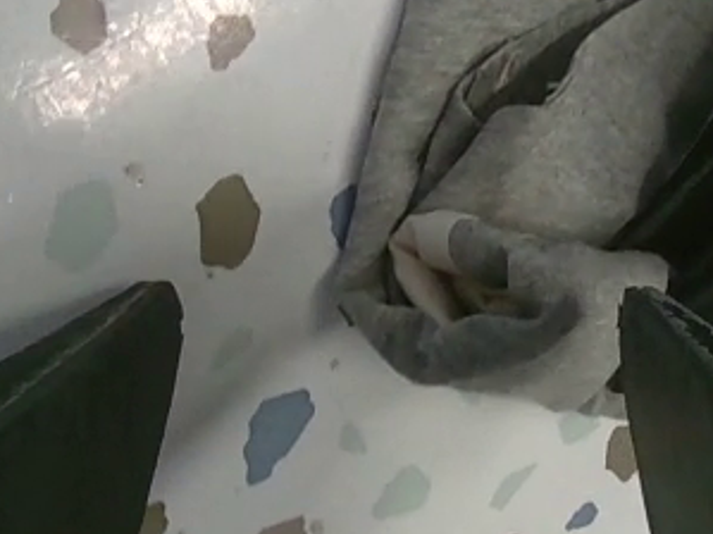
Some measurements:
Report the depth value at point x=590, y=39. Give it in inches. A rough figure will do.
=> 7 in
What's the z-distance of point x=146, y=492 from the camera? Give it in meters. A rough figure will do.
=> 0.14 m
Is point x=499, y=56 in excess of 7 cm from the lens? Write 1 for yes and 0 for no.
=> 1
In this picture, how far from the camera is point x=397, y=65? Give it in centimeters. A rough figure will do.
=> 17 cm
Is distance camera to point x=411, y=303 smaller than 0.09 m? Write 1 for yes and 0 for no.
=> 0
